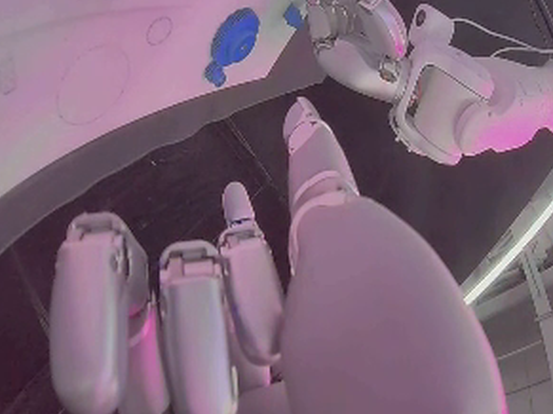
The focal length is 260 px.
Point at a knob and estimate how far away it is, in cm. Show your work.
Location: (232, 38)
Edge pixels: (216, 63), (255, 14)
Span in the image = √((255 − 216)² + (63 − 14)²) = 63 px
Actual span ≈ 6.0 cm
Distance from the camera = focal length × actual span ÷ span in the image = 260 × 6.0 ÷ 63 = 24.8 cm
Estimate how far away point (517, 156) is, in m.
1.030
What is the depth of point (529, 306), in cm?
207.2
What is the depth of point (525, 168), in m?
1.049
